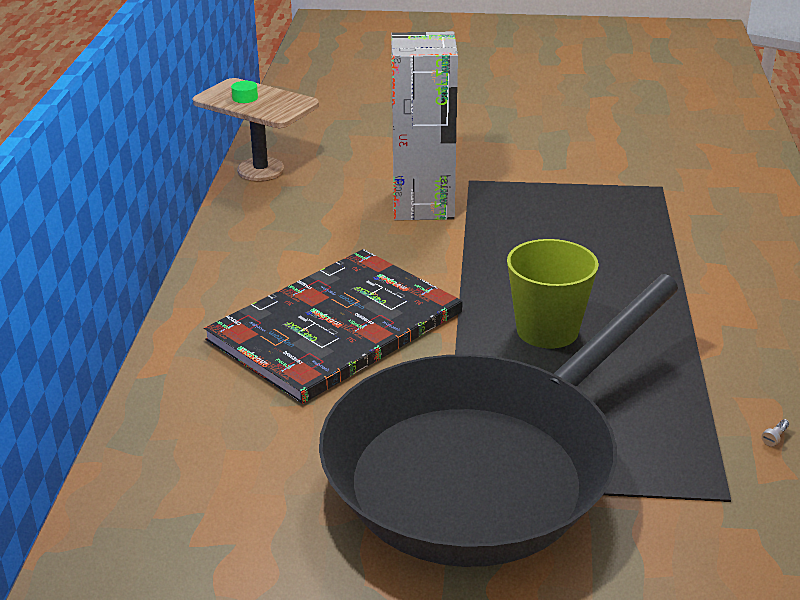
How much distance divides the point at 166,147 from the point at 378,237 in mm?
359

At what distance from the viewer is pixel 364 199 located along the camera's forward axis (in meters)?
1.41

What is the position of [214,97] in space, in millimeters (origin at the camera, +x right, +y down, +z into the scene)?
(-223, -244, 1422)

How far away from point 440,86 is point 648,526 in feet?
1.81

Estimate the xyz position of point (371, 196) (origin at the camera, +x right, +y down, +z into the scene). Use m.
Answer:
(-0.034, -0.124, 1.412)

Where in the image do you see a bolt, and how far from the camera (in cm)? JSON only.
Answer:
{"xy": [774, 433], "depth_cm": 101.1}

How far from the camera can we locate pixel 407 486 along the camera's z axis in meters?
0.97

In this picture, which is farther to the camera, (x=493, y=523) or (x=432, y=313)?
(x=432, y=313)

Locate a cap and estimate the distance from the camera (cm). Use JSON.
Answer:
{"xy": [244, 91], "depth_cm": 139.8}

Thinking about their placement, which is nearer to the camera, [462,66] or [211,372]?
[211,372]

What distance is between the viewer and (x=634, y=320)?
42.26 inches

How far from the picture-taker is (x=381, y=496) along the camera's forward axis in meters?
0.96

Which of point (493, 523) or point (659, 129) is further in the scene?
point (659, 129)

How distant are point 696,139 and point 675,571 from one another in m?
0.78

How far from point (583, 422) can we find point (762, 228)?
0.47 metres

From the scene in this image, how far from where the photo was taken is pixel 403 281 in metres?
1.22

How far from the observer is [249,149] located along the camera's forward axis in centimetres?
152.3

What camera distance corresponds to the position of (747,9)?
1909 millimetres

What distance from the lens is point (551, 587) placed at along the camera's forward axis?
884 mm
